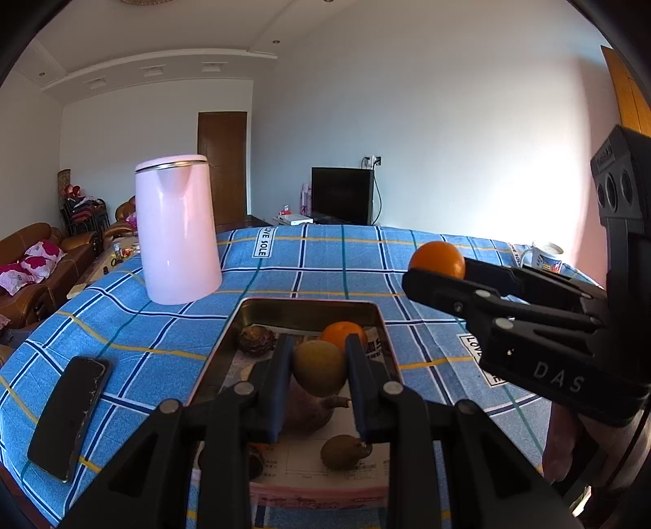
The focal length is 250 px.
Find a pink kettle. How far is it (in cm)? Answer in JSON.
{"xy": [177, 230], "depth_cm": 30.3}
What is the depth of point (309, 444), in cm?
15.6
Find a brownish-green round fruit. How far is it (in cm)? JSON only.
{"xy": [320, 368], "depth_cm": 10.1}
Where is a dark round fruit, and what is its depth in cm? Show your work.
Location: (255, 341)
Opposite edges: (252, 357), (259, 325)
Size in pixels = √((259 − 252)² + (357 − 325)²) = 33 px
Actual size ≈ 3.3 cm
Distance from the camera = focal length × actual size / size in pixels = 250 × 3.3 / 33 = 25.0 cm
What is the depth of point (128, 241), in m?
1.693
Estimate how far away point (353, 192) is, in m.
1.757
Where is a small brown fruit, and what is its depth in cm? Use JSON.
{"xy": [342, 452], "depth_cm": 13.5}
